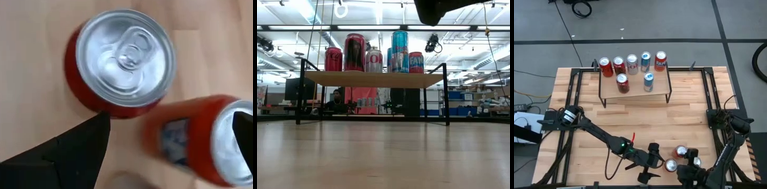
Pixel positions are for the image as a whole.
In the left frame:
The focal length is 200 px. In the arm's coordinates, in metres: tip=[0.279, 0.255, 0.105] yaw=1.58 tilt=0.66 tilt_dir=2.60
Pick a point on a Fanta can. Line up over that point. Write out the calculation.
Fanta can: pixel (219, 139)
Where the gripper would land: (122, 120)
Error right in the picture ≈ 0.029 m
Error up in the picture ≈ -0.011 m
Picture right, in the arm's axes = (cos(yaw), sin(yaw)) = (cos(1.58), sin(1.58)) = (-0.009, 1.000)
Picture up, in the arm's axes = (-sin(yaw), cos(yaw)) = (-1.000, -0.009)
Move = error right * picture right + error up * picture up = 0.029 * (-0.009, 1.000) + (-0.011) * (-1.000, -0.009) = (0.011, 0.029) m
New position = tip + move = (0.279, 0.255) + (0.011, 0.029) = (0.290, 0.284) m
Distance to move = sqrt(0.011^2 + 0.029^2) = 0.031 m
Already lined up (within 0.02 m)? 0.031 >= 0.02, so no
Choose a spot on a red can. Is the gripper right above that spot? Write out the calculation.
Red can: pixel (123, 64)
Where the gripper would land: (122, 120)
Error right in the picture ≈ -0.030 m
Error up in the picture ≈ 0.026 m
Picture right, in the arm's axes = (cos(yaw), sin(yaw)) = (cos(1.58), sin(1.58)) = (-0.009, 1.000)
Picture up, in the arm's axes = (-sin(yaw), cos(yaw)) = (-1.000, -0.009)
Move = error right * picture right + error up * picture up = -0.030 * (-0.009, 1.000) + 0.026 * (-1.000, -0.009) = (-0.026, -0.030) m
New position = tip + move = (0.279, 0.255) + (-0.026, -0.030) = (0.253, 0.225) m
Distance to move = sqrt((-0.026)^2 + (-0.030)^2) = 0.040 m
Lined up (within 0.02 m)? 0.040 >= 0.02, so no
